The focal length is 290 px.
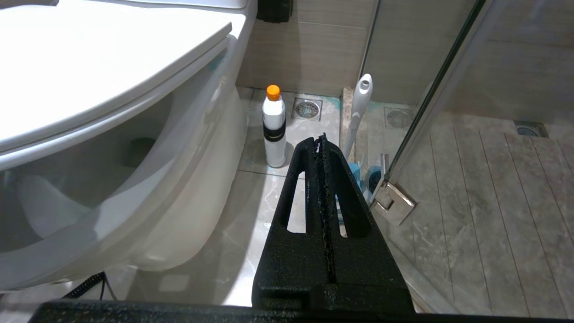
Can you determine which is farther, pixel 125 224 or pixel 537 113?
pixel 125 224

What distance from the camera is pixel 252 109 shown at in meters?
1.025

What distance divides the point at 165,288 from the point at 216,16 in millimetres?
613

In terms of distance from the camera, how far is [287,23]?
0.832 meters

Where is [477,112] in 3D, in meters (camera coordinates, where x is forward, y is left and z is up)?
(0.295, -0.200, 0.049)

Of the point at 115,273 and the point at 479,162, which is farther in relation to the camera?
the point at 115,273

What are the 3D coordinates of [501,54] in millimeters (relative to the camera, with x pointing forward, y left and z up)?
(254, -193, 93)

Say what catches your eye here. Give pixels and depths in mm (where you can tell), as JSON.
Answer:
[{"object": "faint turquoise tint", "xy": [216, 63]}, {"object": "toilet brush", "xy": [358, 112]}, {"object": "orange cap", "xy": [273, 93], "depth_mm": 677}]

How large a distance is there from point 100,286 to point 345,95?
0.883 metres

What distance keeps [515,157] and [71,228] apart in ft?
1.685

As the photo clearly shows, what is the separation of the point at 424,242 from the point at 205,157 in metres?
0.453

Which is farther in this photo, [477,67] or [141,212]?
[141,212]

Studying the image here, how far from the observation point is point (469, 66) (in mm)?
277

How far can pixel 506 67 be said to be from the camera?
0.840 ft

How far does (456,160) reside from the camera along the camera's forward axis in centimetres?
34.3

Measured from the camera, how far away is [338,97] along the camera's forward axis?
102.6cm

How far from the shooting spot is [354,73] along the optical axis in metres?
0.932

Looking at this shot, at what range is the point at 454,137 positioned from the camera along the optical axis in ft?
1.077
